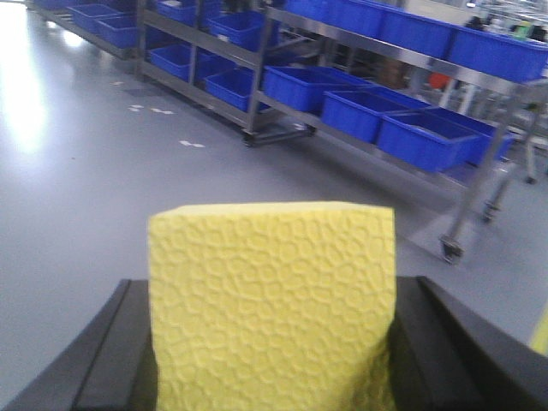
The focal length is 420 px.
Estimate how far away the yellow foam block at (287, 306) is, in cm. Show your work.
Actual size ≈ 5.3 cm
Edge pixels: (150, 306), (394, 306)
Size in pixels = 394 - 150 = 244 px
Depth = focal length · actual size / size in pixels = 420 · 5.3 / 244 = 9.1 cm
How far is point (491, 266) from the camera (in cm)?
209.9
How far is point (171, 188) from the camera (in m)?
2.177
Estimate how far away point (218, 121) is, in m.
3.177
